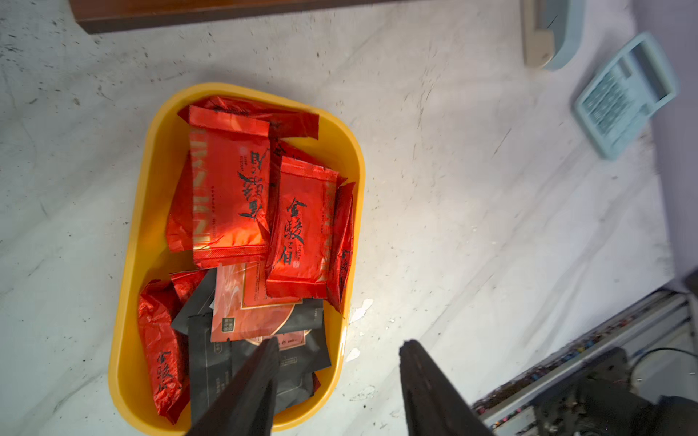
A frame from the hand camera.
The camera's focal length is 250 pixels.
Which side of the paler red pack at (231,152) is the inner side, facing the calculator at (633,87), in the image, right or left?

Right.

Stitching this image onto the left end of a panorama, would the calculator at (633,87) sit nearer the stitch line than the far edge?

Yes.

